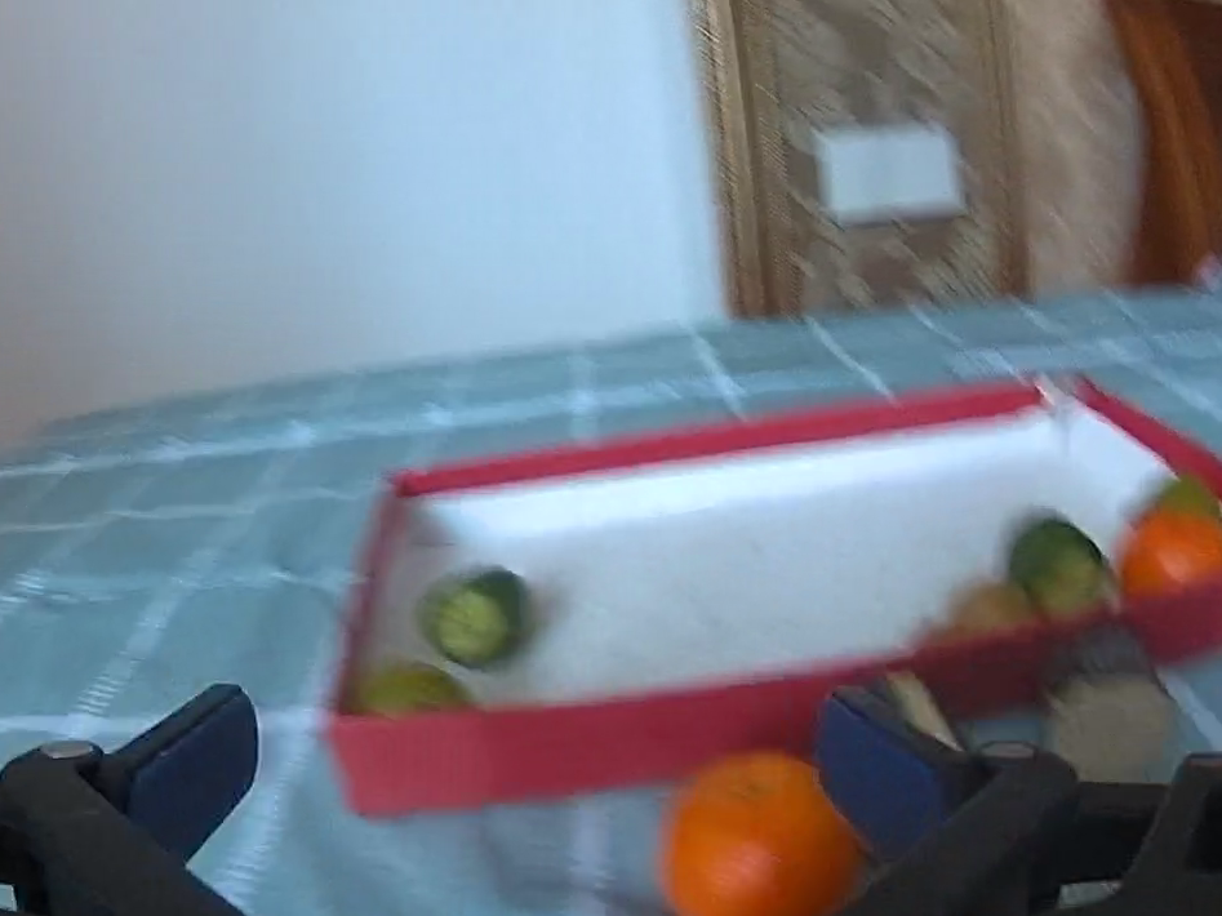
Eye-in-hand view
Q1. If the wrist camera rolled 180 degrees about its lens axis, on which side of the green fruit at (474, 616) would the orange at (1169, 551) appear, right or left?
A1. left

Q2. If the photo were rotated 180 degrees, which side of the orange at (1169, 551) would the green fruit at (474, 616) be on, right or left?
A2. right

